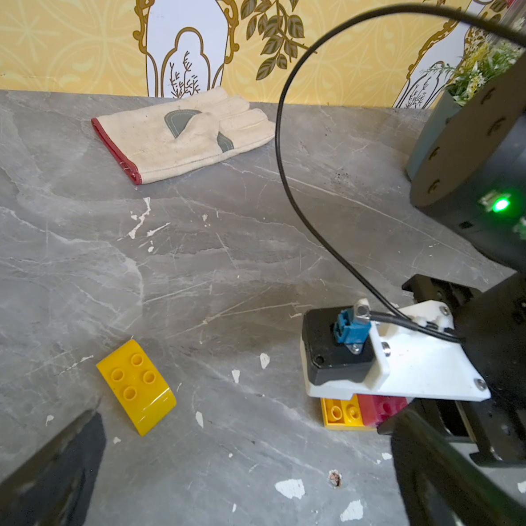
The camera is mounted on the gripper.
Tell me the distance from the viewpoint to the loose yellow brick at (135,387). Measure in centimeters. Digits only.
21.9

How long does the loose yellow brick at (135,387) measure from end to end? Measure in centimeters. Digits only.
6.0

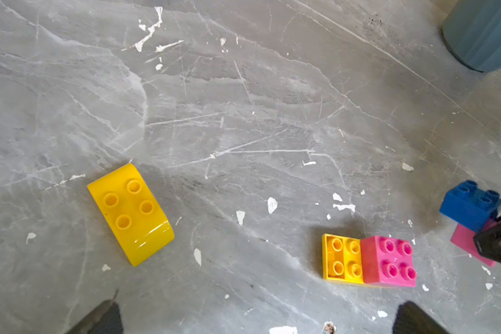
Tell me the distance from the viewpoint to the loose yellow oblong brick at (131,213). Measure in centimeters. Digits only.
18.7

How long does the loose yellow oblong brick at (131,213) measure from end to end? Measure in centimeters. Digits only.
6.0

